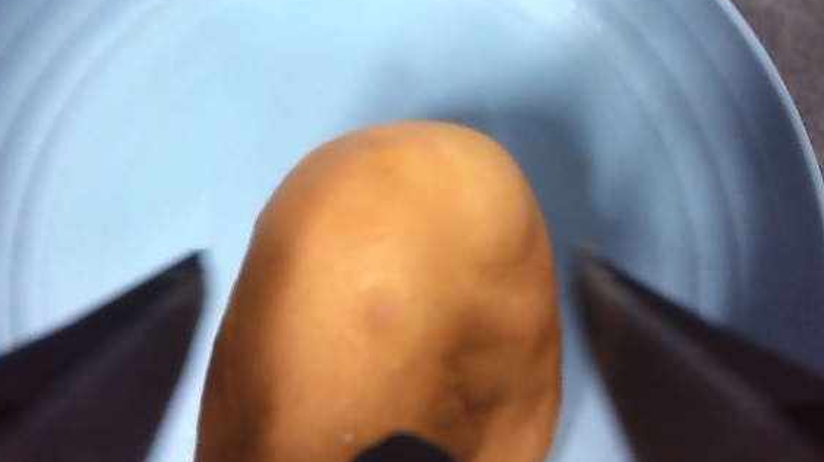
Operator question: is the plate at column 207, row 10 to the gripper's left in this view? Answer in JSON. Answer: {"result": true}
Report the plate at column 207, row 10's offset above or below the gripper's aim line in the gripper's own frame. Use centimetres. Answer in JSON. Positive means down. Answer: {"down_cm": -4.2}
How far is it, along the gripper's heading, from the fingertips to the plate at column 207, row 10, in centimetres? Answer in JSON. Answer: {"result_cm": 5.3}
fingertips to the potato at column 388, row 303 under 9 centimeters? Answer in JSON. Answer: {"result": true}
